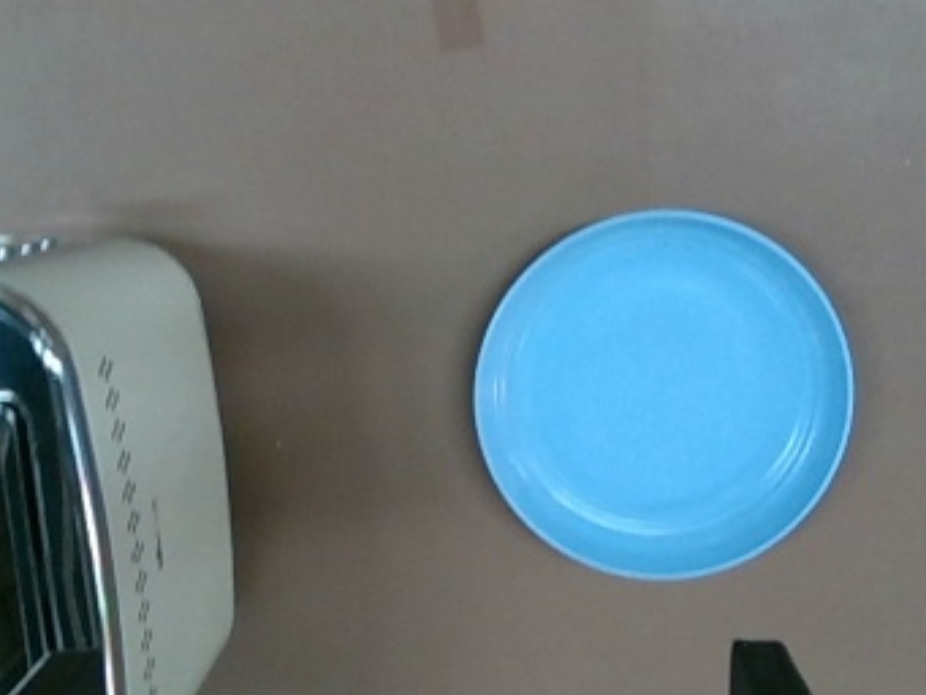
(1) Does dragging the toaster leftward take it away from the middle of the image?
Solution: yes
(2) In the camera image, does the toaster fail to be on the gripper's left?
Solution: no
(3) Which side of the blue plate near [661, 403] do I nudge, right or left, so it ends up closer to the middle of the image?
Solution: right
